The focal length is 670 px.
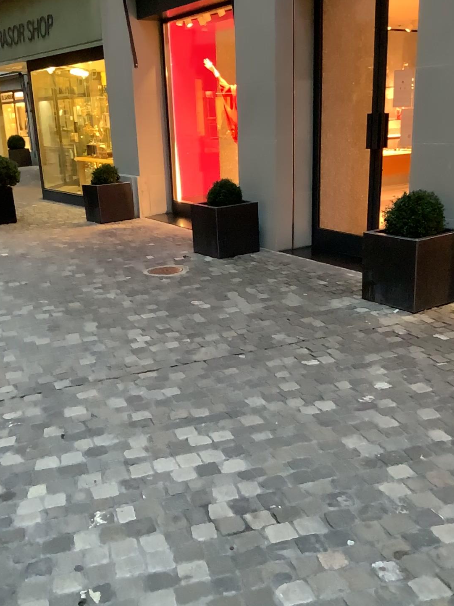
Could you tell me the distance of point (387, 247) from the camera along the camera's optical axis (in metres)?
4.70

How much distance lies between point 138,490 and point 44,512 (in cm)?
35

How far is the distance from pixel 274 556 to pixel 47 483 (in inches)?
38.9

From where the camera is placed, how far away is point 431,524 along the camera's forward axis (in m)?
2.19

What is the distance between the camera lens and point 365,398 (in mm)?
3230

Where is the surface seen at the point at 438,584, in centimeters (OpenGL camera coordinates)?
(61, -82, -190)

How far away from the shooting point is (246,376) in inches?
141

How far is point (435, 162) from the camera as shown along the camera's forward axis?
4.87m

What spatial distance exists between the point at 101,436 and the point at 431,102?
3.40 meters

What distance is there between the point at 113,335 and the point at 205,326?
61cm

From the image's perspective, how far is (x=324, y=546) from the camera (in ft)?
6.90

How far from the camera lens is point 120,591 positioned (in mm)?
1947

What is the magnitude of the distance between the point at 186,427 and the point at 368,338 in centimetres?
155

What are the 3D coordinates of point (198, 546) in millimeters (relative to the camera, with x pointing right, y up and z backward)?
(-91, -792, -2138)

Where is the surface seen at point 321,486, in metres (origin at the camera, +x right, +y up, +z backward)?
(0.35, -0.69, -2.46)

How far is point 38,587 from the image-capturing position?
78.0 inches

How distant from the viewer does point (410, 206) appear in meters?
4.74
